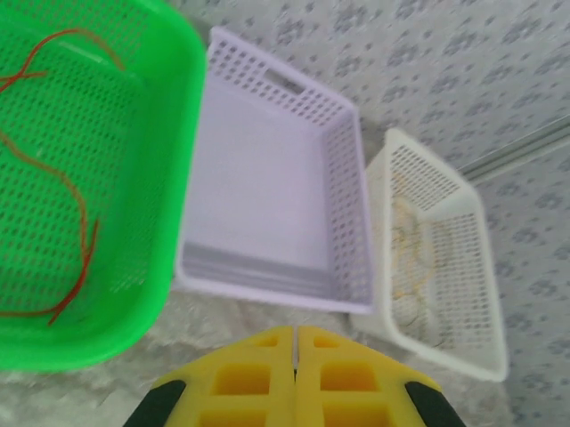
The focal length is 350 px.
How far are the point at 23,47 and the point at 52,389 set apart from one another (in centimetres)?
34.4

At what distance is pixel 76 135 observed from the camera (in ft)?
1.202

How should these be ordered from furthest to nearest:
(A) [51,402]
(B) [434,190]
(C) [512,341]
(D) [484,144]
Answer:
(D) [484,144] → (C) [512,341] → (B) [434,190] → (A) [51,402]

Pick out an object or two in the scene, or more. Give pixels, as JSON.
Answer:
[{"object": "red cable", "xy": [86, 259]}]

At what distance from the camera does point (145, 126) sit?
1.347ft

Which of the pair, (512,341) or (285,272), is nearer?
(285,272)

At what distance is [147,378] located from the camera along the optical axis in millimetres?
329

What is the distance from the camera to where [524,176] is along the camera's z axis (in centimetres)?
78.8

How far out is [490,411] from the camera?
617mm

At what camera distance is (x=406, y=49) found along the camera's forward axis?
0.545 metres

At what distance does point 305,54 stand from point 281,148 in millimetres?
152

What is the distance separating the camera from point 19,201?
316 mm

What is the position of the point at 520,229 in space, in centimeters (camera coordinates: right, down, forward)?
(51.6, 3.5, 77.2)

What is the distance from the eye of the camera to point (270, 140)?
537mm

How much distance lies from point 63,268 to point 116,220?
2.60 inches

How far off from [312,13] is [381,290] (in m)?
0.386

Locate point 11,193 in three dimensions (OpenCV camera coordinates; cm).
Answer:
(-25.3, -1.9, 31.4)
